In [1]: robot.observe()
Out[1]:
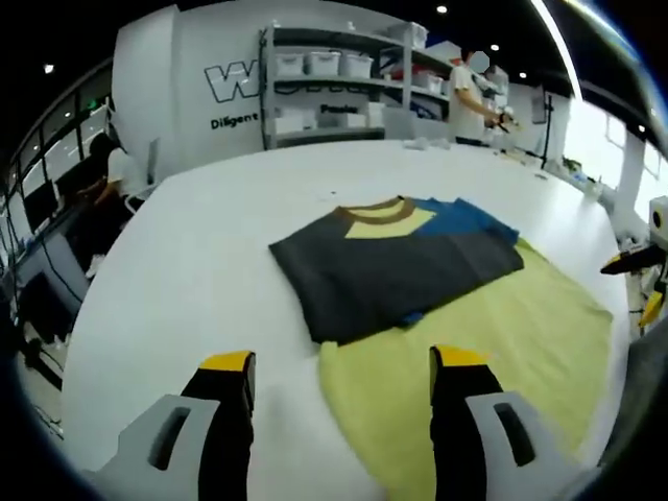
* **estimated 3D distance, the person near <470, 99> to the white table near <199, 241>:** 72.3 inches
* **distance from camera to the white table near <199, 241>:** 11.1 inches
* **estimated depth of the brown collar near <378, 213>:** 12.9 inches
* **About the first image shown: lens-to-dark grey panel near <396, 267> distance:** 8.9 inches
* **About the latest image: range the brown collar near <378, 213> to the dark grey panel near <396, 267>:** 5.0 inches
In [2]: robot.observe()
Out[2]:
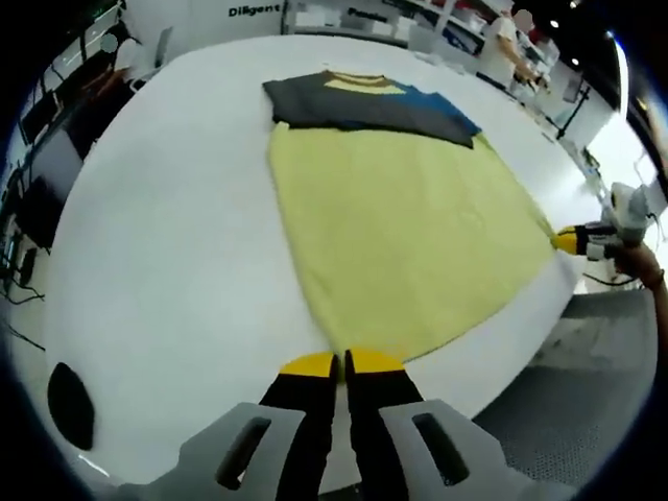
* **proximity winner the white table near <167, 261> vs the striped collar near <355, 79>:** the white table
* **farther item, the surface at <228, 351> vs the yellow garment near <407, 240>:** the yellow garment near <407, 240>
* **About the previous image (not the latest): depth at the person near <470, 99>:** 45.2 inches
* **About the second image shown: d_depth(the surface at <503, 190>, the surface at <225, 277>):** 4.1 inches
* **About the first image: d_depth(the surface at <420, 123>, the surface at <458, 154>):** 12.1 inches
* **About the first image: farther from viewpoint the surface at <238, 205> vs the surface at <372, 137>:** the surface at <372, 137>
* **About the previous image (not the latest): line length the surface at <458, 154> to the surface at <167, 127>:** 94.7 inches
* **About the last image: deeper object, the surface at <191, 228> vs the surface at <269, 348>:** the surface at <191, 228>
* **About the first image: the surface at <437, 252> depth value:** 9.8 inches
